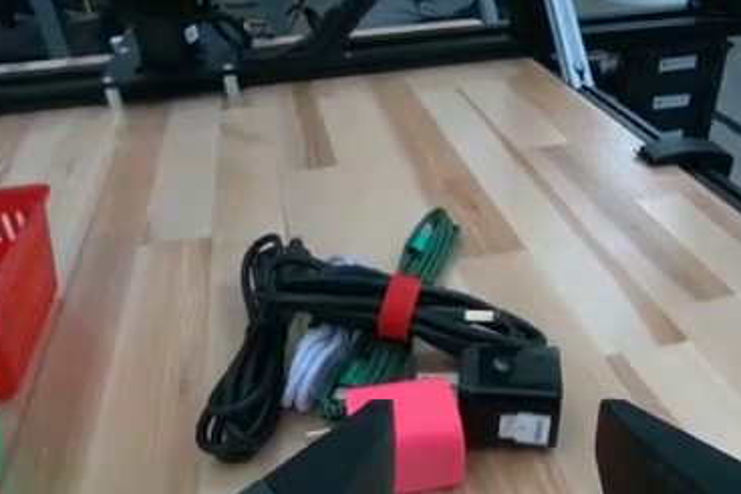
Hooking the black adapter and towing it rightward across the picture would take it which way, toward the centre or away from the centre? Away from the centre
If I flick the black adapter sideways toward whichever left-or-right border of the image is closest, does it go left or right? Right
